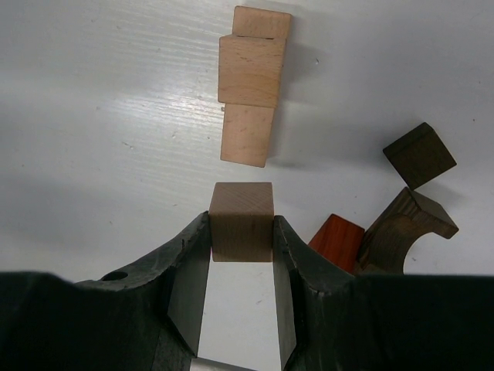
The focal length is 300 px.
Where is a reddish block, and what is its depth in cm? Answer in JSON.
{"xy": [336, 241], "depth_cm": 22.0}
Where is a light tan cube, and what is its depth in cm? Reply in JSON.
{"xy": [241, 219], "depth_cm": 13.7}
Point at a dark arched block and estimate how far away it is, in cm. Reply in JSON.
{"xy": [407, 223], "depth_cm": 20.4}
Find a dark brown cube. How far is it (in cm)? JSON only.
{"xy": [419, 154], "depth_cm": 18.1}
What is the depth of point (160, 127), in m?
0.208
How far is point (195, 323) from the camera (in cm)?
11.0
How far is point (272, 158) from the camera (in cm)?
20.9
